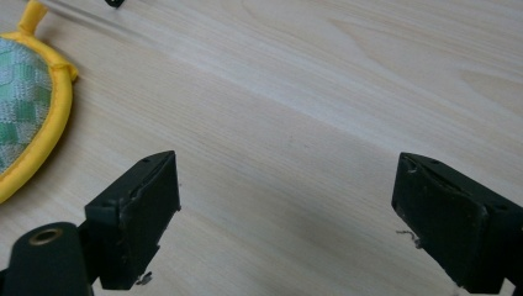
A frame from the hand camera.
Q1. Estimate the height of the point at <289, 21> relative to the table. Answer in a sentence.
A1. It's 0.0 cm up.

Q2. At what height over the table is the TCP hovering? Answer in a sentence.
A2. I'd estimate 4.1 cm.

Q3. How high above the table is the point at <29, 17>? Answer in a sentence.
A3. Its height is 1.8 cm.

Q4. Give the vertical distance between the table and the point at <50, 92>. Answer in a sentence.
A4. It's 1.7 cm up.

